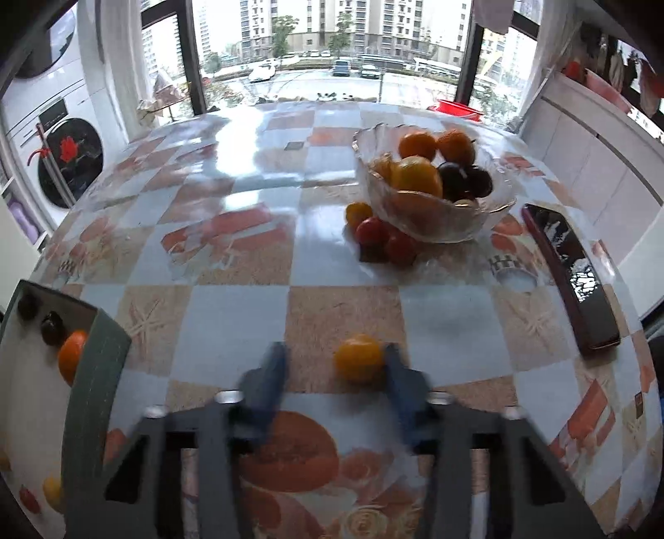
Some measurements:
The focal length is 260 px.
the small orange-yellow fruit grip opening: 0.9 in
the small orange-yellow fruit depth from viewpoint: 4.3 in
